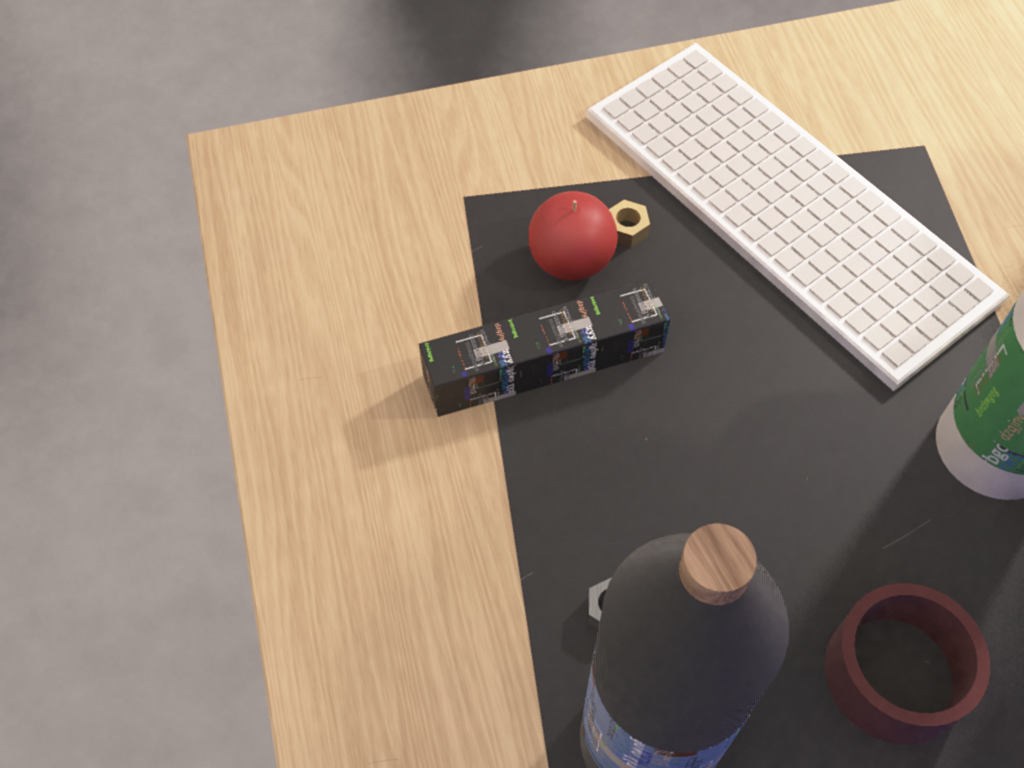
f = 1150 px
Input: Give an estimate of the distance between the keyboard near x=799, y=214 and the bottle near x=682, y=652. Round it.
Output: 53 centimetres
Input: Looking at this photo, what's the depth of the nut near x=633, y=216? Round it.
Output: 95 centimetres
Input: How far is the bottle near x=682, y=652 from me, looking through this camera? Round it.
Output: 50 centimetres
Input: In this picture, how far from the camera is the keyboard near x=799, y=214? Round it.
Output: 94 centimetres
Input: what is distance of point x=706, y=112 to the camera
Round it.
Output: 99 centimetres
